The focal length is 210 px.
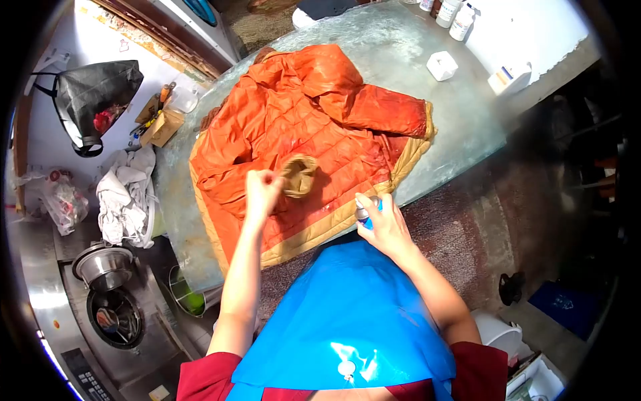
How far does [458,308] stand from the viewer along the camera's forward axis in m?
0.26

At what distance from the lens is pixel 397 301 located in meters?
0.29

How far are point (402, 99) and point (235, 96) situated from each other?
1.671 ft

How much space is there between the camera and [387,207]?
38.4 centimetres

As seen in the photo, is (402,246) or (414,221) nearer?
(402,246)

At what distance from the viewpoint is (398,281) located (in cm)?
37.3

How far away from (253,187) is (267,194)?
0.117 ft

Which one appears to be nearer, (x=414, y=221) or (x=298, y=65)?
(x=298, y=65)

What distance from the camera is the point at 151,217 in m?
0.75

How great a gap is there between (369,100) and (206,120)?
580mm

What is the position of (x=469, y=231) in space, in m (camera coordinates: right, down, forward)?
(1.104, 0.285, 1.189)

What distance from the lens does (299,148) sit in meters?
0.59

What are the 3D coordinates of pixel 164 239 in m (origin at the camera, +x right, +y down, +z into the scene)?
(-1.049, 0.324, 1.080)

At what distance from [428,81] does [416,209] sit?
92.1 cm

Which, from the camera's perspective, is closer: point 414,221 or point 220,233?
point 220,233

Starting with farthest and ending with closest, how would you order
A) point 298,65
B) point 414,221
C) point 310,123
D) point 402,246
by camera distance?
1. point 414,221
2. point 310,123
3. point 298,65
4. point 402,246

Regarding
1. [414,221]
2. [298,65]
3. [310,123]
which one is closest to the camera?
[298,65]

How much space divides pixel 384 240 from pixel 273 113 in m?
0.50

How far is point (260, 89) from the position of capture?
1.940ft

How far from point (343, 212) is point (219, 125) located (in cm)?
45.1

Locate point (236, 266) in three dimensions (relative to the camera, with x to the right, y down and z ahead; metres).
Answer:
(-0.152, 0.137, 0.344)

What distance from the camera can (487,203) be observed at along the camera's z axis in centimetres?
115.6

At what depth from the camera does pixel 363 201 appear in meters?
0.38
